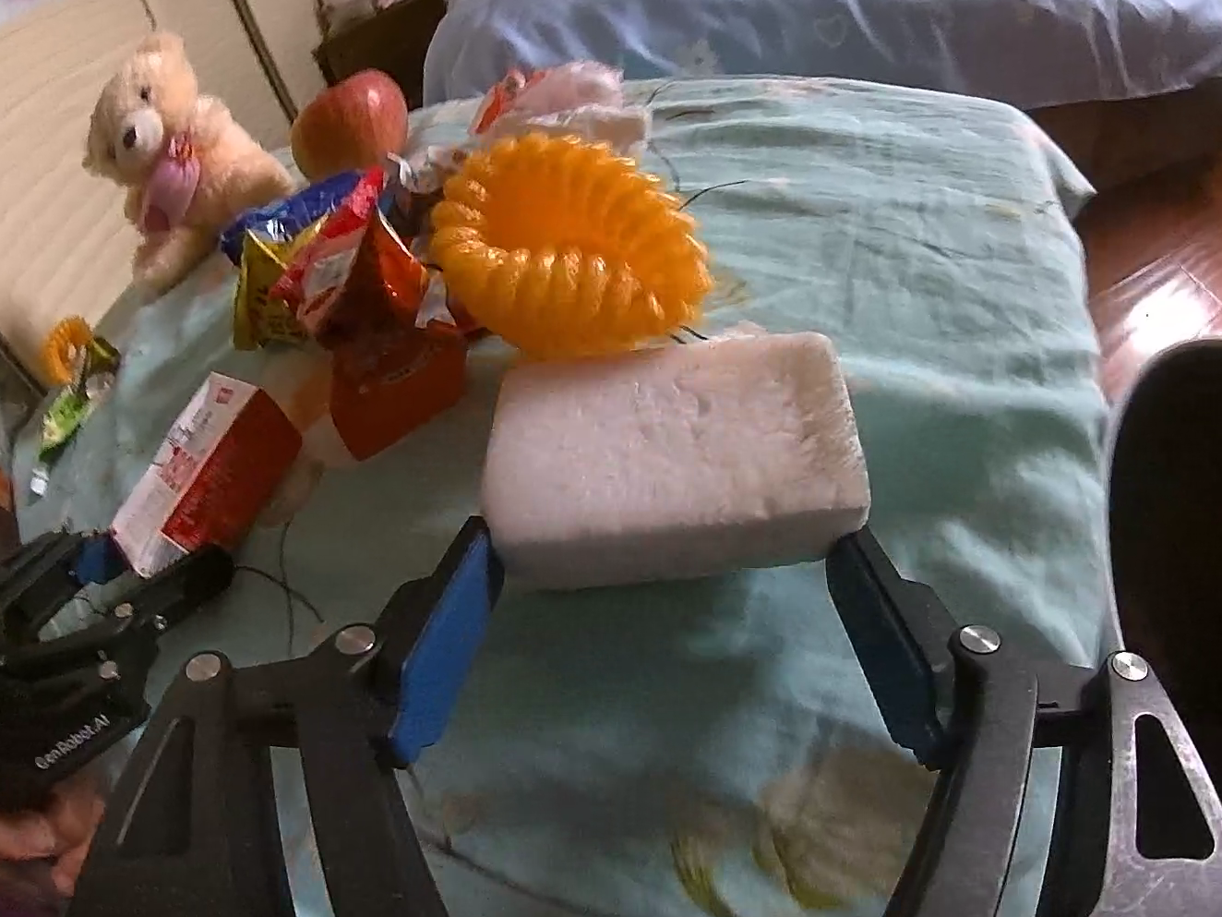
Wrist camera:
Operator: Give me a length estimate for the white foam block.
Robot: Roughly 7.7 cm.
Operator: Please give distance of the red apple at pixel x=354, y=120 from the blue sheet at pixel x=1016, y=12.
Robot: I get 72.3 cm.
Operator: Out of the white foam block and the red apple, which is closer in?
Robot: Looks like the white foam block.
